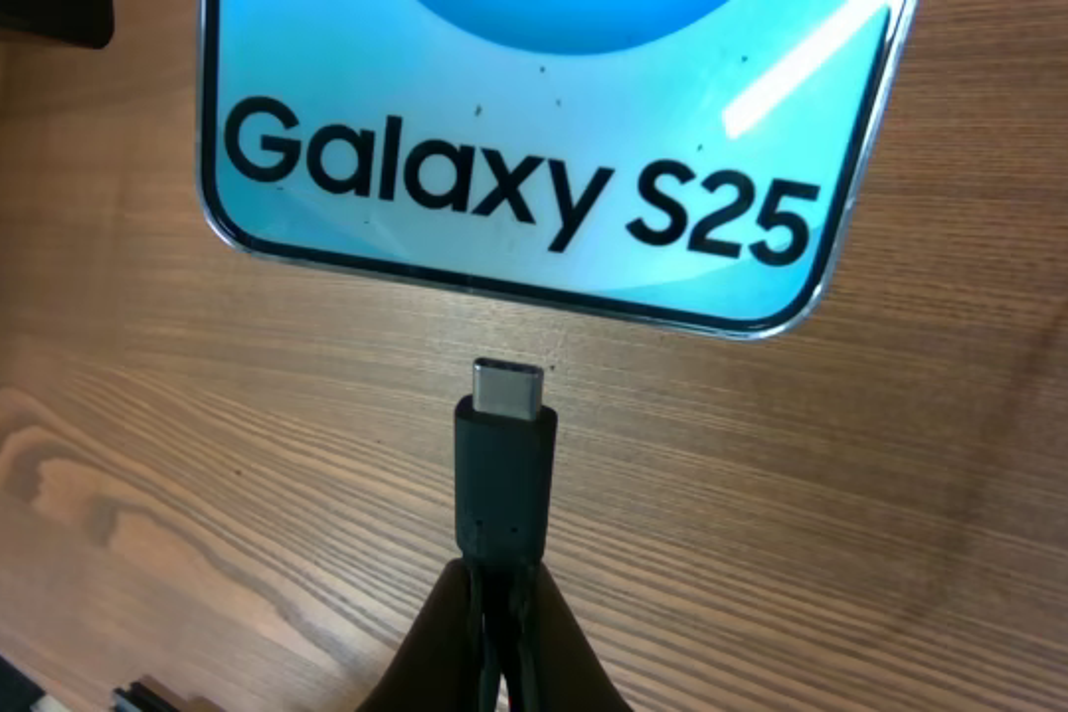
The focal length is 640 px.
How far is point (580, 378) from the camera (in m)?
0.346
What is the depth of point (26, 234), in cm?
63.6
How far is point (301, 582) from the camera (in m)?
0.422
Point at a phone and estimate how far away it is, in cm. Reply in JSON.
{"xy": [572, 155], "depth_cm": 7.3}
